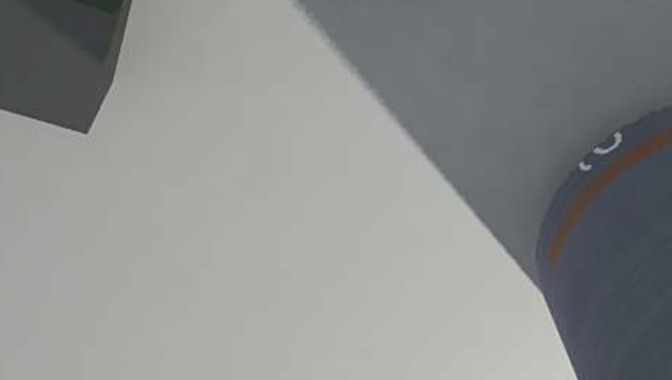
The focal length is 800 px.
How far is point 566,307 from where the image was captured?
16.6cm

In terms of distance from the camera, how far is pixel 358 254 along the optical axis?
193mm

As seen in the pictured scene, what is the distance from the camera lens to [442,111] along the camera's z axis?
0.17 meters

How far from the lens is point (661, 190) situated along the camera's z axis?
15.1 cm

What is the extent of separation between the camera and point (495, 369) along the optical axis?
0.700 feet

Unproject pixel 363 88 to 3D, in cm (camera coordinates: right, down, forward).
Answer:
(0.6, -2.1, 17.1)

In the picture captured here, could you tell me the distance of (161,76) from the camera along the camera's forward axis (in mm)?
169

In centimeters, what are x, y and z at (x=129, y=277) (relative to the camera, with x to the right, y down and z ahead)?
(-4.8, 2.1, 19.3)

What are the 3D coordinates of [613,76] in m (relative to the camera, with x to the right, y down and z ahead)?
(0.060, -0.025, 0.172)

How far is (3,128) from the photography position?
0.17 meters

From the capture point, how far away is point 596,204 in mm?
163

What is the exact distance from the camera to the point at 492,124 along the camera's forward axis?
0.578 ft
